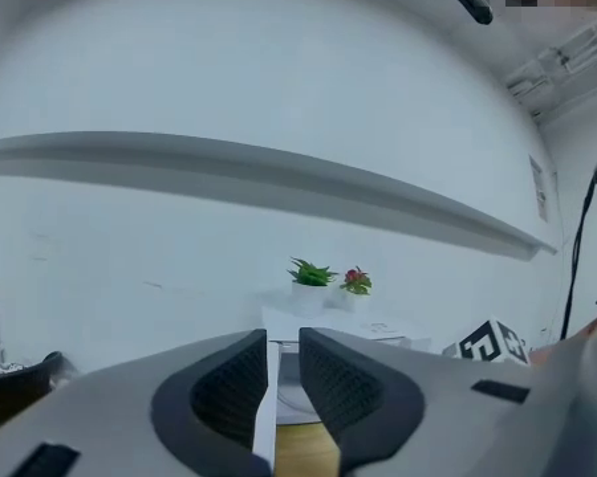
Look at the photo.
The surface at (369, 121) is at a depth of 68.5 centimeters.
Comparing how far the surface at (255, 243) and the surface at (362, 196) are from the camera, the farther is the surface at (362, 196).
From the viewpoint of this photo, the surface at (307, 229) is 75.5 centimeters away.
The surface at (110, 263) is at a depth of 57.4 centimeters.
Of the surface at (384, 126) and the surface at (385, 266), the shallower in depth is the surface at (384, 126).
